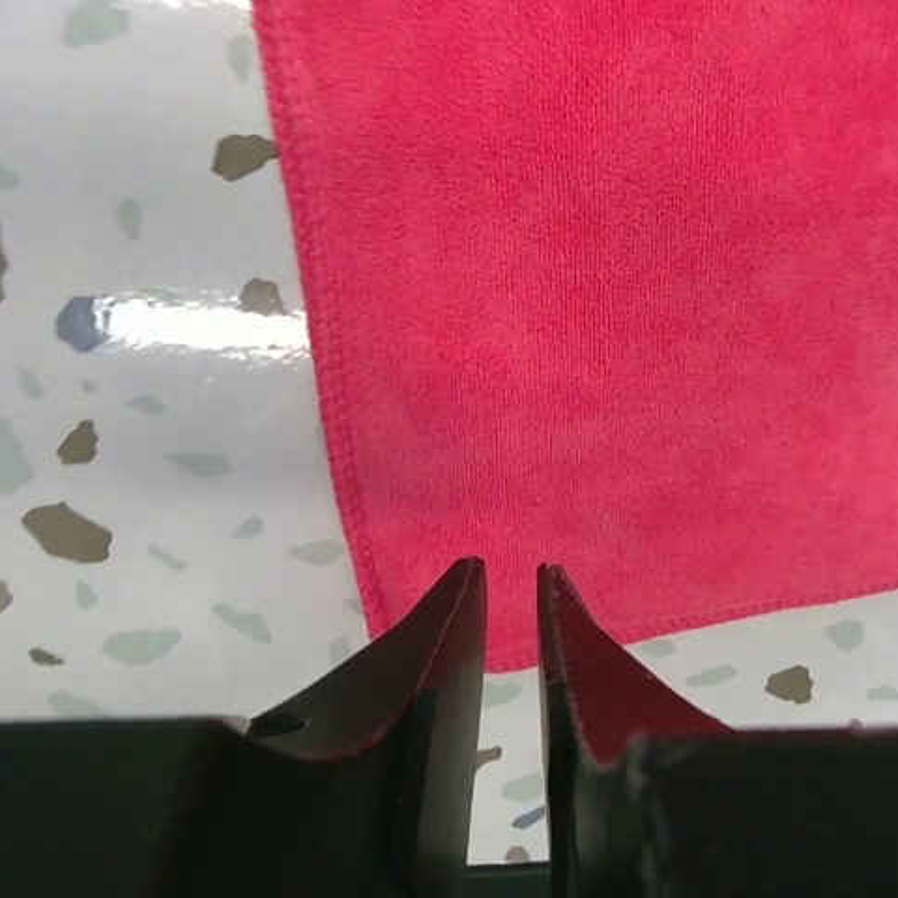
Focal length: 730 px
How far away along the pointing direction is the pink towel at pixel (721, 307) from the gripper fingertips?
Around 6.9 centimetres to go.
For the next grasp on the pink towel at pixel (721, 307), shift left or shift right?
The answer is right.
